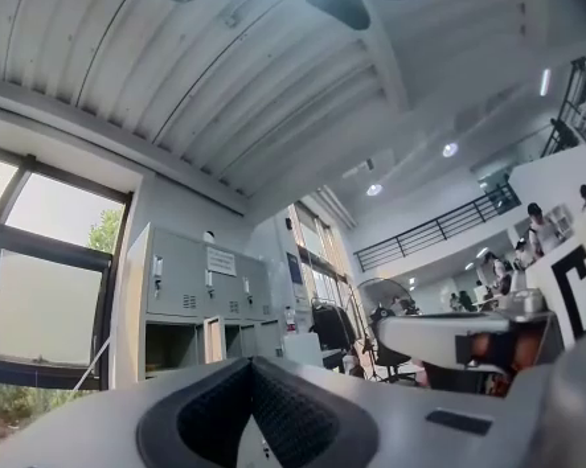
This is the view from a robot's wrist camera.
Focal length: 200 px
is the surface at x=401, y=364 further away than 6 m from cam
Answer:
no
The surface at x=262, y=181 is how far from the surface at x=286, y=235? Round it. Tell me briefly.
Answer:
About 1.1 m apart.
What's the length of the vector from the surface at x=401, y=364 to the surface at x=386, y=405? Round it. Tell me briefly.
Answer:
Somewhere around 3.3 m.
Of the surface at x=262, y=181 and the surface at x=158, y=234, is the latter farther from the camera?
Answer:
no
Where along the depth axis is the surface at x=286, y=235, counting from the camera? Round it. Tell me briefly.
Answer:
Close to 3.1 m.
